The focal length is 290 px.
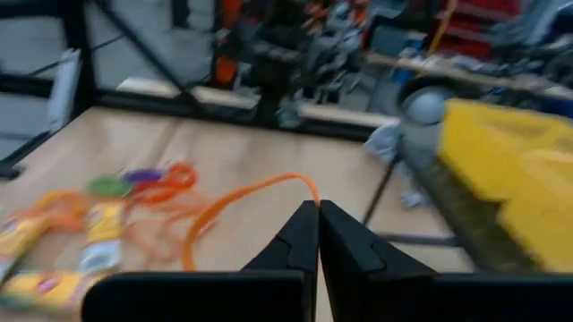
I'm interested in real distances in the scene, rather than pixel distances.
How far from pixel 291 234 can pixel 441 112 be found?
0.519m

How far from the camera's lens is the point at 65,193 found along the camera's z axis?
1.228 feet

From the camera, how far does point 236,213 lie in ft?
1.343

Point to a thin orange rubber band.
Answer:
[220, 204]

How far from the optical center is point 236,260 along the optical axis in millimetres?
345

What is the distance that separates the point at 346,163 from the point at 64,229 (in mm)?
457

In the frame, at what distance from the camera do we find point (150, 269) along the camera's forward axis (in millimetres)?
312

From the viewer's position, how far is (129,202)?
38.5 cm

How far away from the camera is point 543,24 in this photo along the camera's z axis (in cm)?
399.2

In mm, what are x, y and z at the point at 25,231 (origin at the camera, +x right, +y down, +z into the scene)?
(-276, 73, 302)

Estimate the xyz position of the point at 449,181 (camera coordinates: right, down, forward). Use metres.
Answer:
(0.159, 0.019, 0.283)

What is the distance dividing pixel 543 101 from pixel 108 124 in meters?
3.361

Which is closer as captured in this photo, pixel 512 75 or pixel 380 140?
pixel 380 140

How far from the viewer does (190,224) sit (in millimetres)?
377

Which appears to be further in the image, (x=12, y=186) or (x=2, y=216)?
(x=12, y=186)

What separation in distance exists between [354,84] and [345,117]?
302.2 cm

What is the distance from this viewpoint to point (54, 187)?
386 mm

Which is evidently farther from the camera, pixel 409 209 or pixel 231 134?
pixel 231 134
